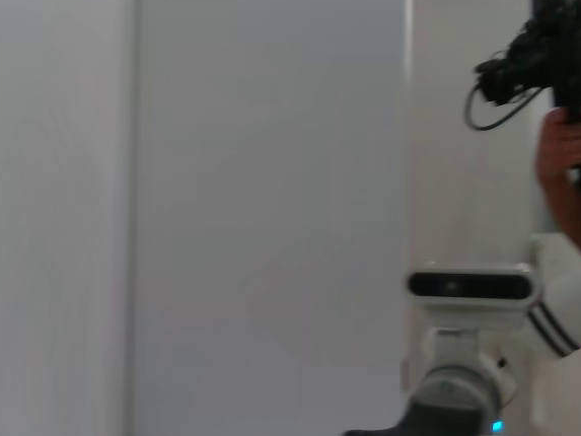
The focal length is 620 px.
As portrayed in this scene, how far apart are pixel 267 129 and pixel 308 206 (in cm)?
10.6

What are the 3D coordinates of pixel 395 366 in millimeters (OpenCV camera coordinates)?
(124, 176, 729)

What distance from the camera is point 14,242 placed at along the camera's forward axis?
1.885 ft

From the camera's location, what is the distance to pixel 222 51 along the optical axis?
0.75 meters

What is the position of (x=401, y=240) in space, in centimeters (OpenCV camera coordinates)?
(13.0, 2.7, 72.5)

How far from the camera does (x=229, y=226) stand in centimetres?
75.6

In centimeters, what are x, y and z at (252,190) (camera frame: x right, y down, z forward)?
(-4.6, -3.4, 75.2)

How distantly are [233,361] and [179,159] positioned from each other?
0.843 feet

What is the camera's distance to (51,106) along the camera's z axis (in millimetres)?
620

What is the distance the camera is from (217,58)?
754 millimetres

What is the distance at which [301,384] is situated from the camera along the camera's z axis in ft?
2.44

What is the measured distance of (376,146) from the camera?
2.398 ft

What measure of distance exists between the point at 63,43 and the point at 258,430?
0.49 metres

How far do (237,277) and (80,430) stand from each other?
24.4 cm

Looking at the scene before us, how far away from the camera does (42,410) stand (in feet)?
2.05

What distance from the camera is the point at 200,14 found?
756mm

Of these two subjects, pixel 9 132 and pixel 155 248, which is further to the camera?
pixel 155 248

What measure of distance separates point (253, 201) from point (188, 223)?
8.7 cm

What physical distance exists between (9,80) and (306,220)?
35.0cm
